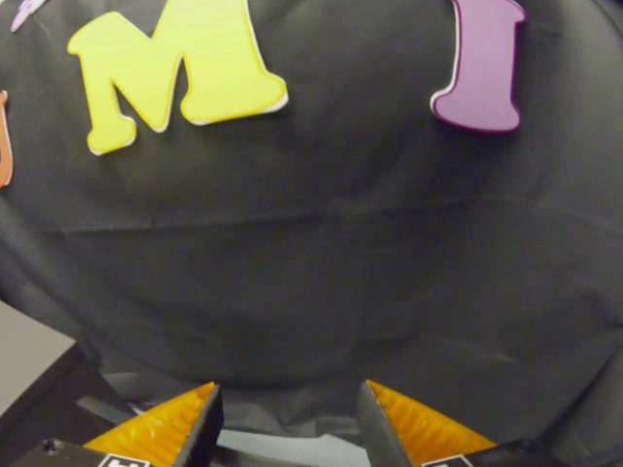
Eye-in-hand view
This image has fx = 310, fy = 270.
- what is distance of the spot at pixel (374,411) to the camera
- 0.105 m
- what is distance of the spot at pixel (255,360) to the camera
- 0.640 m
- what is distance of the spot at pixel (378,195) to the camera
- 0.406 m
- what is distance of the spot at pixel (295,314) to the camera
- 0.544 m
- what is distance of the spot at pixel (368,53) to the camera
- 0.306 m
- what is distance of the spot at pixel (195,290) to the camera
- 0.557 m
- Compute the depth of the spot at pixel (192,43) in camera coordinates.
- 0.319 m
